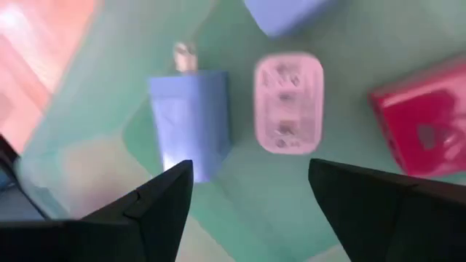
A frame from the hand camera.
### Say right or left: where are the gripper jaws relative to the red block at <421, 127> in the photo?
left

### Which way must the red block at <421, 127> move to reach the lilac-blue block at <191, 127>, left or right?
left

### Looking at the image, is the pink block at <288, 113> to the left or to the right of the gripper's fingertips?
right

